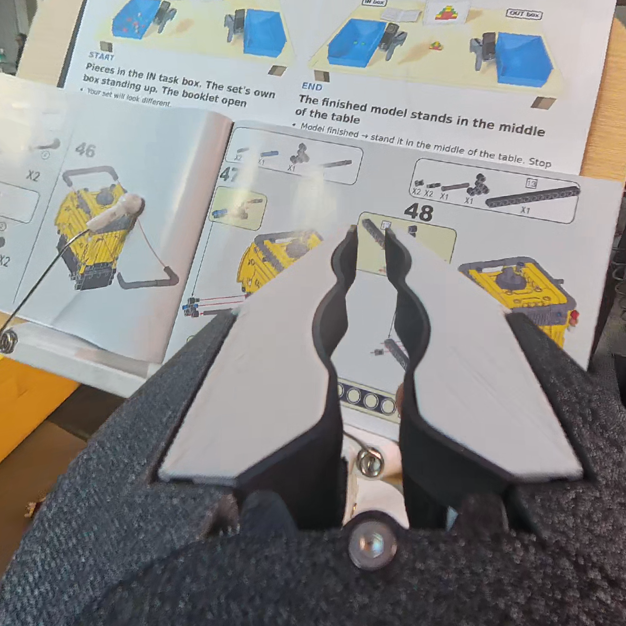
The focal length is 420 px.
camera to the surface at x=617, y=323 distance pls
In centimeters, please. 206.3 centimeters
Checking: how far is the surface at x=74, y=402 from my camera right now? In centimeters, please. 45.2 centimeters
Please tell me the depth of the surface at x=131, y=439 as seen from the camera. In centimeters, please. 7.6 centimeters
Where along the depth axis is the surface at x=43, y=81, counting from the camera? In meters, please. 0.262 meters
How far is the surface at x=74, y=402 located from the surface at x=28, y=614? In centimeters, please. 43.8 centimeters
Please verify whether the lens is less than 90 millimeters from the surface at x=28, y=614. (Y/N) Y
